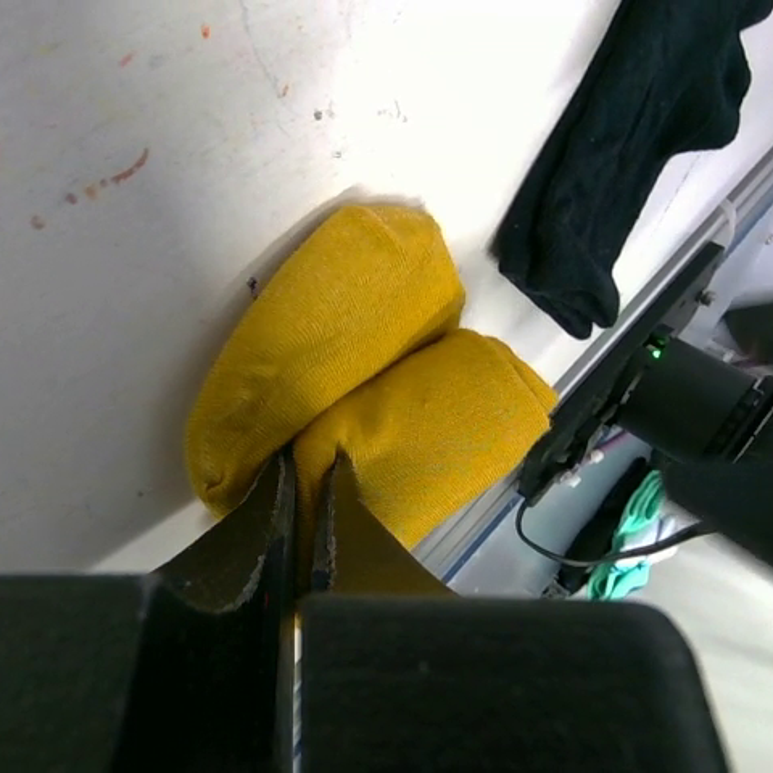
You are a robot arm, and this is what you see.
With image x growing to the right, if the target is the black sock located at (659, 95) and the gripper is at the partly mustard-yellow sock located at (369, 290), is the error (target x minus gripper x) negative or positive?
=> positive
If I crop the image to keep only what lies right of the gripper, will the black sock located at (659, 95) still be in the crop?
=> yes
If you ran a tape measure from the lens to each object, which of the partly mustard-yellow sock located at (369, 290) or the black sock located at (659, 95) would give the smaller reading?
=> the partly mustard-yellow sock
